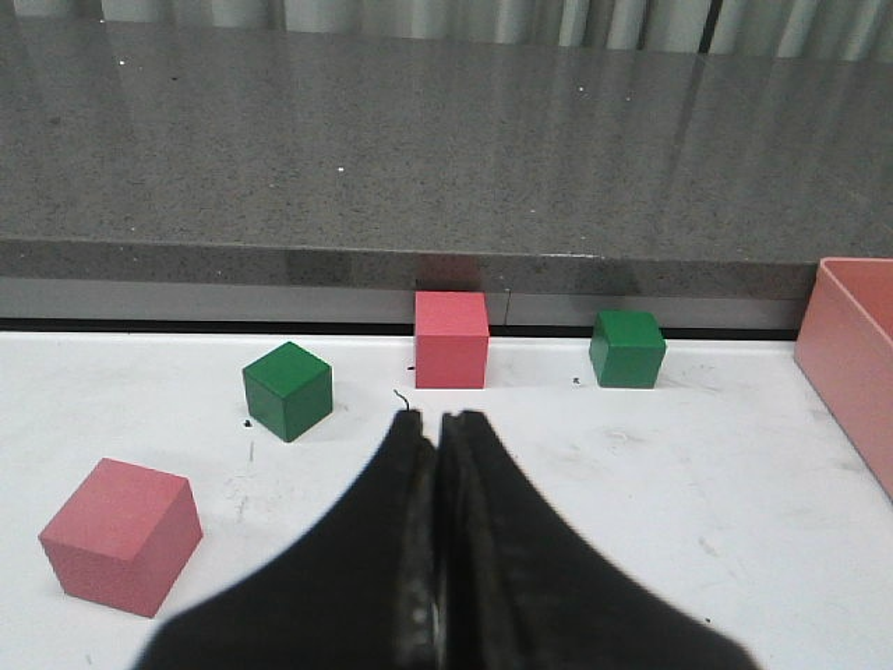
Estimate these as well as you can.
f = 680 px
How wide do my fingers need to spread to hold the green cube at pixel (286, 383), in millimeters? 71 millimeters
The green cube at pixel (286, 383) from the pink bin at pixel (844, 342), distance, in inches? 18 inches
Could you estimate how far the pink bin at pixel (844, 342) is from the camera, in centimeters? 56 centimeters
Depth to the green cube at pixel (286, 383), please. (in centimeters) 51 centimeters
